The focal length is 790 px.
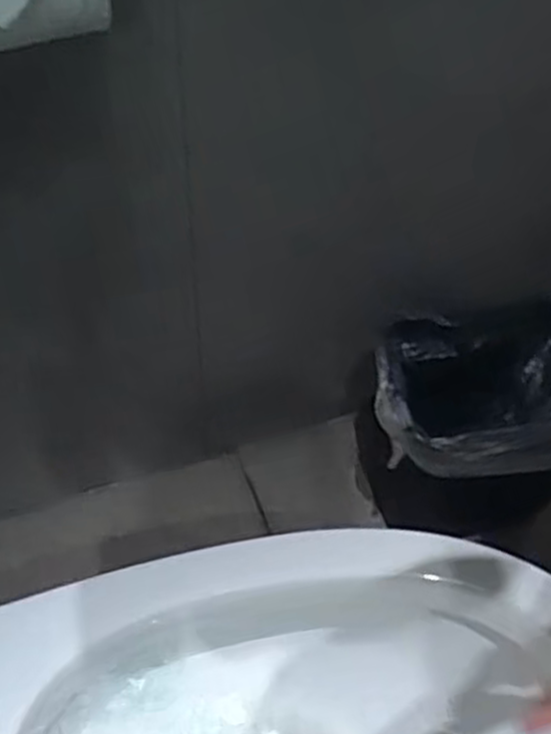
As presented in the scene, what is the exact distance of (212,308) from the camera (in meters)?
0.87

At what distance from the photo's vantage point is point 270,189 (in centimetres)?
73.4

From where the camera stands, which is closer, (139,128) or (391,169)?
(139,128)

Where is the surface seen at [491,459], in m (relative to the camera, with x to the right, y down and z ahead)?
(0.214, 0.093, 0.800)

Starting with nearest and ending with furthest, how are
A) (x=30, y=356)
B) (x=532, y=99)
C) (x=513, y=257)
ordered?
(x=532, y=99), (x=30, y=356), (x=513, y=257)

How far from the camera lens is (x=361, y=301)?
92.6 centimetres

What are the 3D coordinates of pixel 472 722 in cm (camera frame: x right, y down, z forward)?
(15.2, 27.6, 60.9)

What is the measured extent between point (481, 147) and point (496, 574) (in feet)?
1.41

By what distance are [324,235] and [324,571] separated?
39.4 centimetres

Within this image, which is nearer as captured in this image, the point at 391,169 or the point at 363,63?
the point at 363,63

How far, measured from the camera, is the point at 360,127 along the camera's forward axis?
2.301ft

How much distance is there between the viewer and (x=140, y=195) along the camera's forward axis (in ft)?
2.29

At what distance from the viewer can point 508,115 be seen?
763 millimetres

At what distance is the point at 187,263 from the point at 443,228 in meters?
0.28

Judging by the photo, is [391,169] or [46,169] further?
[391,169]

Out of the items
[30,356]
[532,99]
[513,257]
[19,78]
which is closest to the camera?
[19,78]

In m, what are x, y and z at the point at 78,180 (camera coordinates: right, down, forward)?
(-0.167, -0.157, 0.662)

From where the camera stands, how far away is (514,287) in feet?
3.23

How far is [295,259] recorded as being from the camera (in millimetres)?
841

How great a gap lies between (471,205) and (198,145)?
342mm

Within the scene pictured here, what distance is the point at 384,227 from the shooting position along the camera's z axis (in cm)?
84.4

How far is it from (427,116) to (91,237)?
32.2cm

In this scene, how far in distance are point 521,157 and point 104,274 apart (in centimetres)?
42.9
